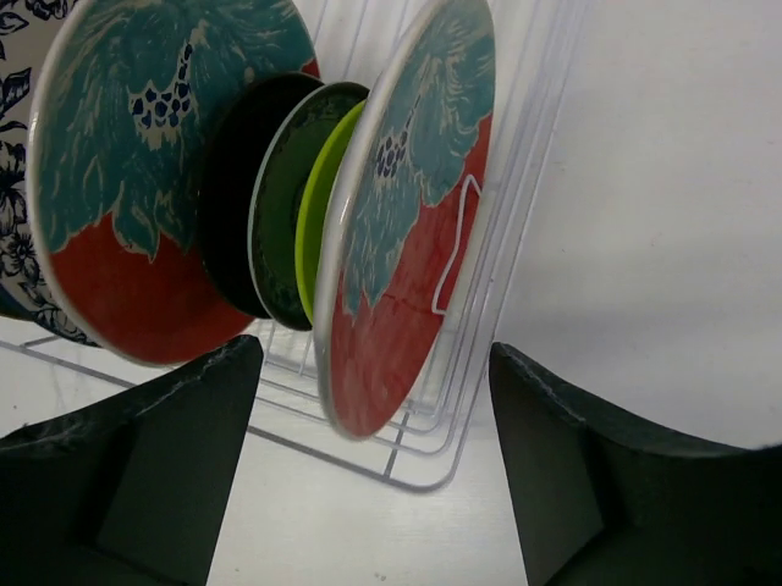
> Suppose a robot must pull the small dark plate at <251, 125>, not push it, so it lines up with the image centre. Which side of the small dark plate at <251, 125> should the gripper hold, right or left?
right
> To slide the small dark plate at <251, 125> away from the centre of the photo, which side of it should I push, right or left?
right
